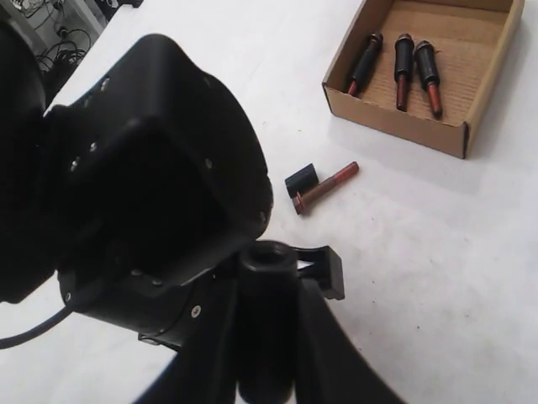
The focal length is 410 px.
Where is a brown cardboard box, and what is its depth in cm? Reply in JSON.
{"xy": [395, 122], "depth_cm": 35.0}
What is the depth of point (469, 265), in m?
0.294
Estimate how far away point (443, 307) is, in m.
0.288
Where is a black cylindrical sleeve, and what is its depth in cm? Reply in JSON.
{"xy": [266, 282], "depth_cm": 9.7}
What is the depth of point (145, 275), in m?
0.154
